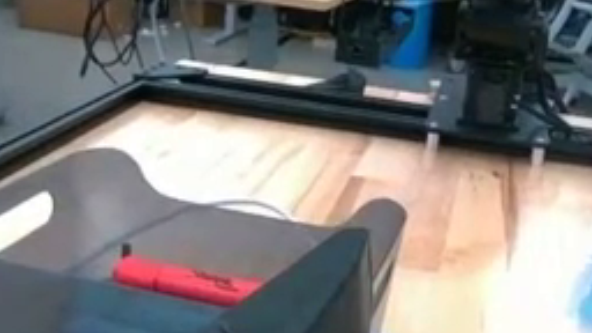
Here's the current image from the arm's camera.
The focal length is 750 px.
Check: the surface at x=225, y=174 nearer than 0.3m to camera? No
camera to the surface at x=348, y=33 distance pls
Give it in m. The surface at x=348, y=33 is at a depth of 2.250m.
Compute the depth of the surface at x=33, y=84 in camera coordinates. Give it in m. The distance between the lens and the surface at x=33, y=84 is 3.617m.
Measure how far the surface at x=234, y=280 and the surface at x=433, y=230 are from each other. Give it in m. From the surface at x=234, y=280 to the surface at x=433, y=230 it is 0.184m.
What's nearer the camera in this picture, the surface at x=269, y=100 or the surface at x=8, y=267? Of the surface at x=269, y=100 and the surface at x=8, y=267, the shallower in depth is the surface at x=8, y=267.
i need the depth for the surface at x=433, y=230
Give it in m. Looking through the camera, the surface at x=433, y=230 is about 0.566m away.
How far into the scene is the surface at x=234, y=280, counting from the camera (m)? The surface at x=234, y=280 appears at a camera distance of 0.445m.
